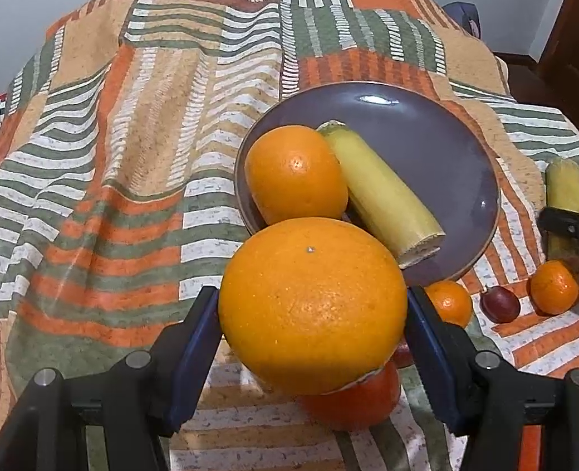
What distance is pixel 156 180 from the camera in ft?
0.828

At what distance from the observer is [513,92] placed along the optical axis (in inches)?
56.74

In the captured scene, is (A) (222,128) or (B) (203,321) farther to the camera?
(A) (222,128)

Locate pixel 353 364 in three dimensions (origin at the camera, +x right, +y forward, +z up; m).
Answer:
(0.018, 0.093, -0.037)

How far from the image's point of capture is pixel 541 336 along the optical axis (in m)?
0.162

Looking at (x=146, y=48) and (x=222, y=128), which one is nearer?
(x=222, y=128)

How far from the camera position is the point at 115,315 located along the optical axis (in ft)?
0.632

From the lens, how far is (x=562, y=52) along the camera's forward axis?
4.308 ft

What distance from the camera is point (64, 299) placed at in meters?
0.181

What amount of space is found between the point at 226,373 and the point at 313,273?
0.101 m

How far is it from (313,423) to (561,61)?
227.5 cm

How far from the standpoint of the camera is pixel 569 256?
0.200 metres

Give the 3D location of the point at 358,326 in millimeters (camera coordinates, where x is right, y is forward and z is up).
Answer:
(19, 92, -26)

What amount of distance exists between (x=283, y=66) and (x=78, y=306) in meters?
0.292

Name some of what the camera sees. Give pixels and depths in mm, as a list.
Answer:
- red-orange fruit [358,394]: 132 mm
- dark red plum [500,305]: 175 mm
- cloth [91,235]: 202 mm
- purple plate [425,157]: 249 mm

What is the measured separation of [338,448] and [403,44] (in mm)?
414

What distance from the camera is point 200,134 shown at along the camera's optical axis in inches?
10.55
